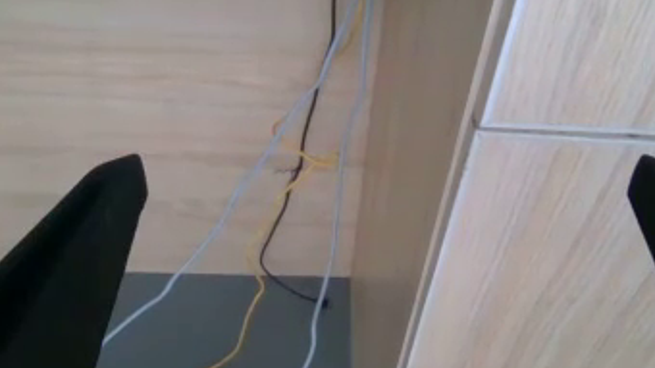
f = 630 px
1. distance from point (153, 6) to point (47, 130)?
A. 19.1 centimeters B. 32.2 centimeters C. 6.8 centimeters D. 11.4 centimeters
B
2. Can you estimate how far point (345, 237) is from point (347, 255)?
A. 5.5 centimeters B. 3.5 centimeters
A
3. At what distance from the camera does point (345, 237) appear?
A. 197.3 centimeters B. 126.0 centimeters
B
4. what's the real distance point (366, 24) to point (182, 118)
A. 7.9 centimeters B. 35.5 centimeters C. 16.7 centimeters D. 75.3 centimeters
B
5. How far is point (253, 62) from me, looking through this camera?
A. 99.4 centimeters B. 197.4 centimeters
A
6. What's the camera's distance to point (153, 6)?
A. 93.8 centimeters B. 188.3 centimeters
A
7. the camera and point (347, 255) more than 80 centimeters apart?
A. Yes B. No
A
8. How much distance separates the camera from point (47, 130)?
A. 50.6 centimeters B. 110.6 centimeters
B
